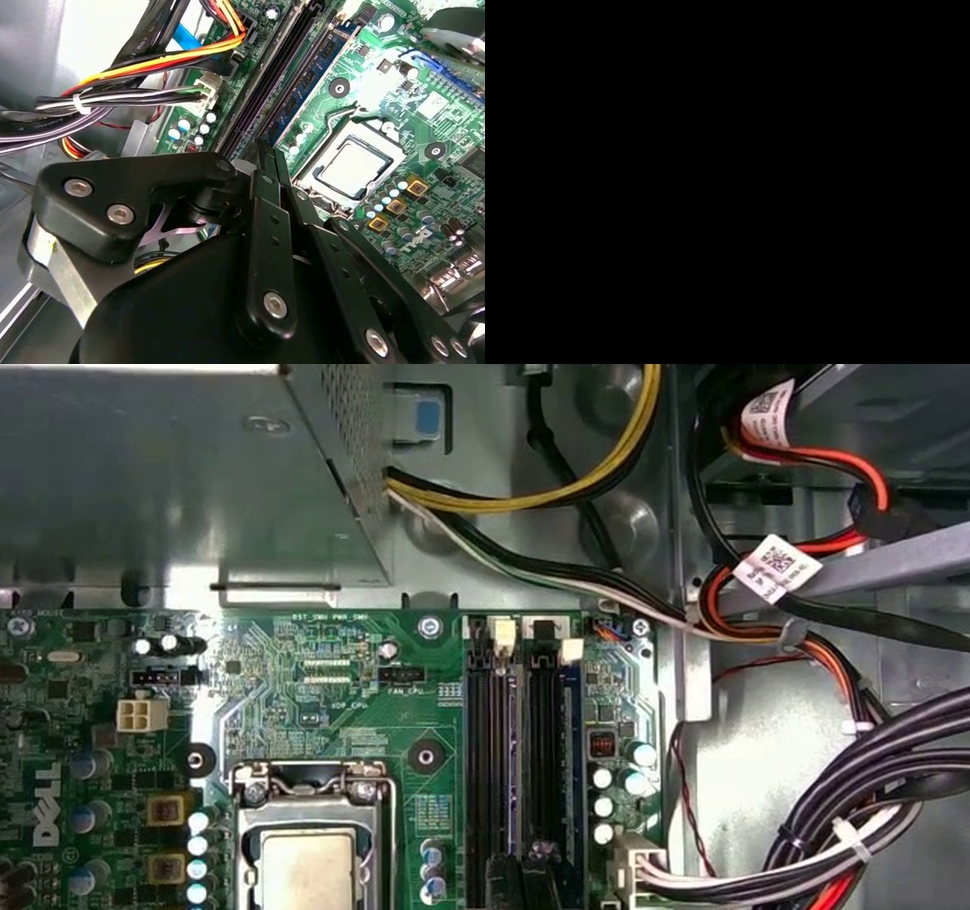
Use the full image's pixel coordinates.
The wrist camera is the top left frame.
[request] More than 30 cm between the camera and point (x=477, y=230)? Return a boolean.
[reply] false
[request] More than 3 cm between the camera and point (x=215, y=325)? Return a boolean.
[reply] true
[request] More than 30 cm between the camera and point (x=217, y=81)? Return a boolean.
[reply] false
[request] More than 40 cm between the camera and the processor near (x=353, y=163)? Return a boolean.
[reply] false
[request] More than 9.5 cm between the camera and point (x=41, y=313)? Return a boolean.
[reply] true
